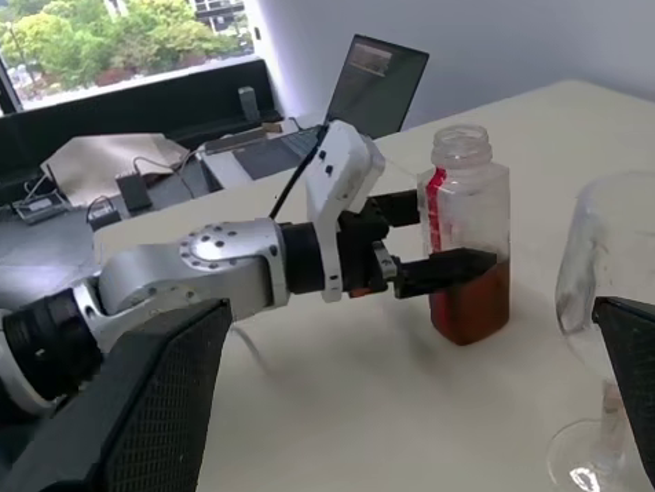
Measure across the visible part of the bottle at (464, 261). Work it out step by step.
Physical span: about 15.8 cm
Opposite edges: (464, 126), (464, 345)
Span in pixels = 345 - 126 = 219 px
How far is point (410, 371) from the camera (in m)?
0.393
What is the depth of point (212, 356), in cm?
9.2
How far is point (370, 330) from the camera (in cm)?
43.8
